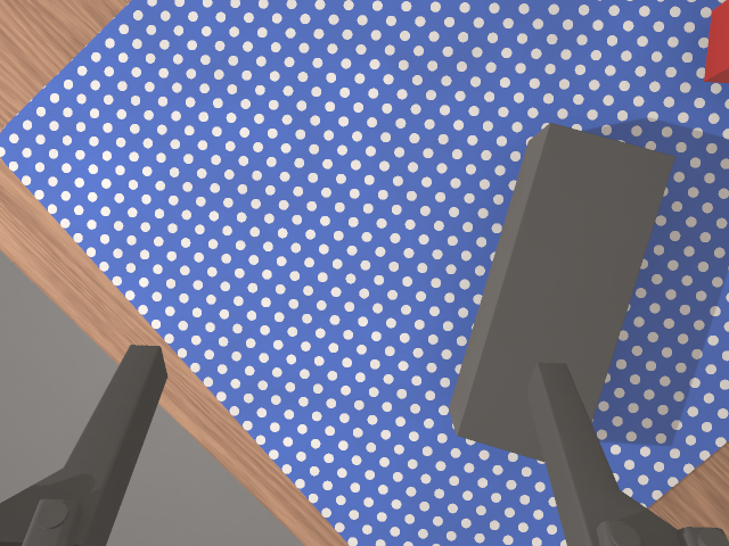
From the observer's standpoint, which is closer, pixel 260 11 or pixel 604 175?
pixel 604 175

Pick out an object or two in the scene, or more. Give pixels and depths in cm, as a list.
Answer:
- block [558, 280]: 26.5 cm

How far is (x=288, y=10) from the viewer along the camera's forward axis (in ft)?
1.032

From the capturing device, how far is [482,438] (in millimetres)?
271

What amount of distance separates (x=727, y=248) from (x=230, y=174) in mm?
264

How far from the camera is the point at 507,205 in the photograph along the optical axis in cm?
31.1

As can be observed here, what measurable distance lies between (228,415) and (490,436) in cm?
14.6

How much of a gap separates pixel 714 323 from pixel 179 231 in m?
0.288

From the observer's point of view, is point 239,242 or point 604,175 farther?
point 239,242

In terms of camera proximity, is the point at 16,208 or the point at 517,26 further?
the point at 16,208

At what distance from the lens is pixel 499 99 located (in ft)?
1.015

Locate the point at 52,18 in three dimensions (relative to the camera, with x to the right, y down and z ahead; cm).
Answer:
(-17.2, -14.0, 32.6)

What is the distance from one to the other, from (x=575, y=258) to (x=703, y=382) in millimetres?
113

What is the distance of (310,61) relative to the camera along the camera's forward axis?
12.40 inches

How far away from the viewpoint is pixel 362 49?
31.3 cm

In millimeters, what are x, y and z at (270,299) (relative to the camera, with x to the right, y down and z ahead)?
(-51, 15, 322)

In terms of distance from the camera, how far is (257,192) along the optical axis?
0.320 metres

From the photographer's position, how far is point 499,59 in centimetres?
30.8
